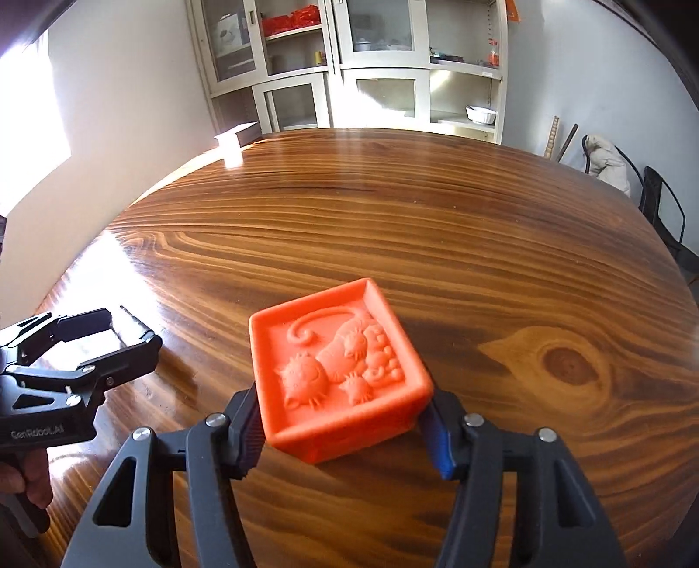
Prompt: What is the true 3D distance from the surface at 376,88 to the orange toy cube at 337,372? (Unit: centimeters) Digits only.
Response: 145.3

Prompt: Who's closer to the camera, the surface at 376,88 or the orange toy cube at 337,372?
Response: orange toy cube at 337,372

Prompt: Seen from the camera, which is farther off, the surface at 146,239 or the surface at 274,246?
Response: surface at 146,239

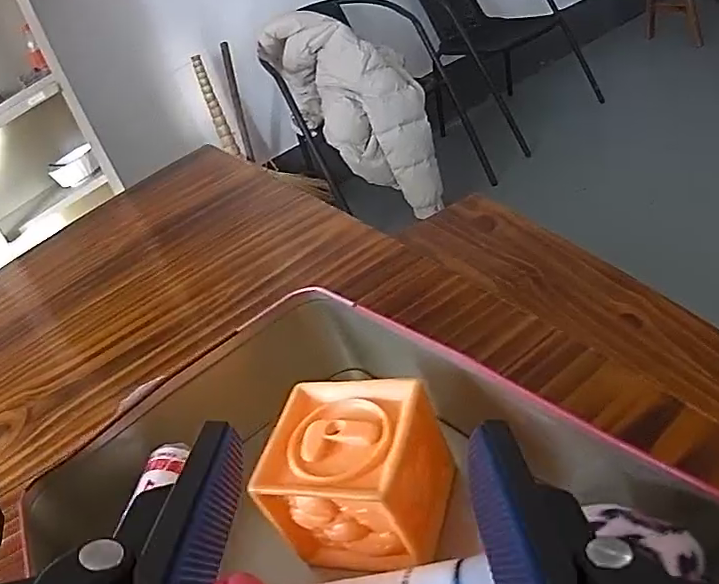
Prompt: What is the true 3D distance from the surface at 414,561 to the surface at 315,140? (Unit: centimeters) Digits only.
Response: 192.0

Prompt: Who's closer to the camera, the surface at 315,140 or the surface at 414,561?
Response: surface at 414,561

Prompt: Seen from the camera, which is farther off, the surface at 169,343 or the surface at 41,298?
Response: surface at 41,298

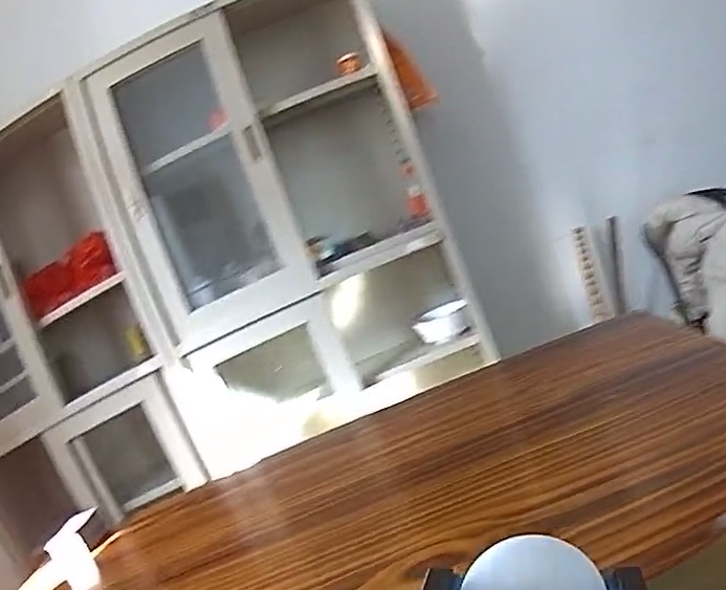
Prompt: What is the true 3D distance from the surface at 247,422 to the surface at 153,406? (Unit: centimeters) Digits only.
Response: 28.2

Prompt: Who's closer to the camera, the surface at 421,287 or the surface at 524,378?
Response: surface at 524,378

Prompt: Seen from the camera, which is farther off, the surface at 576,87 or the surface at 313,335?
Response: surface at 576,87

